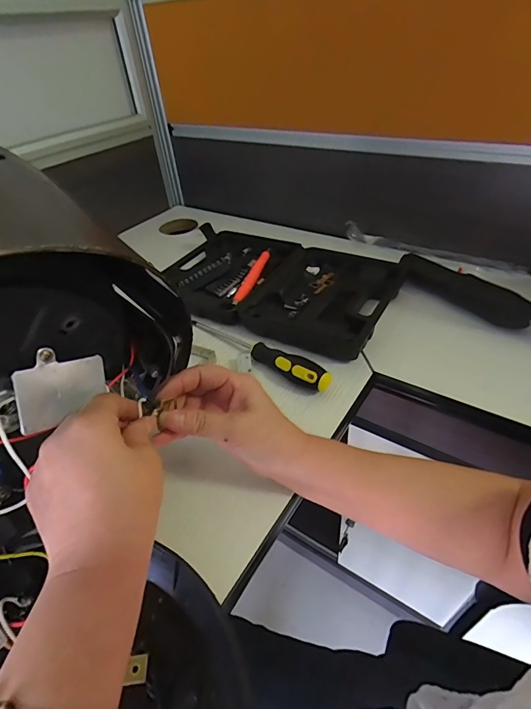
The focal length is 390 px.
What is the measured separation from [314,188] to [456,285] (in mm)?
321

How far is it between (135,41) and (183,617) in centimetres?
90.6

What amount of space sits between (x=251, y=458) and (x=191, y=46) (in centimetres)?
78.1

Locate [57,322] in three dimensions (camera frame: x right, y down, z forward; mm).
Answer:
(-135, -21, 254)

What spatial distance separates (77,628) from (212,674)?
12.3 centimetres

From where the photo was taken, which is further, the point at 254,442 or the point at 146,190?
the point at 146,190

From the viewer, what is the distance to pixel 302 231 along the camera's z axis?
75.9 centimetres

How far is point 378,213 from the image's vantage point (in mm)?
679

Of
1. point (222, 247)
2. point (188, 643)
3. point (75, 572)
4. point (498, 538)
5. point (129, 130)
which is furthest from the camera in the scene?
point (129, 130)

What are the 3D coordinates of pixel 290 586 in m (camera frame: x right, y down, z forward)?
(0.063, 0.586, 0.992)

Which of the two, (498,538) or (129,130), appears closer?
(498,538)

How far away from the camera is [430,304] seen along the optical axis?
1.739 feet

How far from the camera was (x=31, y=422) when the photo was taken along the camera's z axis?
25.4 centimetres

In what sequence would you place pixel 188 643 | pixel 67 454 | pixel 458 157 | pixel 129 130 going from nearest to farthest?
pixel 67 454 < pixel 188 643 < pixel 458 157 < pixel 129 130

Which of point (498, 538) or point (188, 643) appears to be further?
point (498, 538)

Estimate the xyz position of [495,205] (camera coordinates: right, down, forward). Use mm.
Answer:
(331, -214, 566)

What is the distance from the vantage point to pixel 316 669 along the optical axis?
449mm

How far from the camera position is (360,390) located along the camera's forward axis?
1.489 feet

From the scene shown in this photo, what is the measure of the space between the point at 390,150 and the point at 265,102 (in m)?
0.291

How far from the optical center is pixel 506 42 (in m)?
0.324

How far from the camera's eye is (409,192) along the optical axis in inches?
24.37

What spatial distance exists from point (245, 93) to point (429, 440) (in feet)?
2.291

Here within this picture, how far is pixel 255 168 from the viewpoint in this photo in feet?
2.423
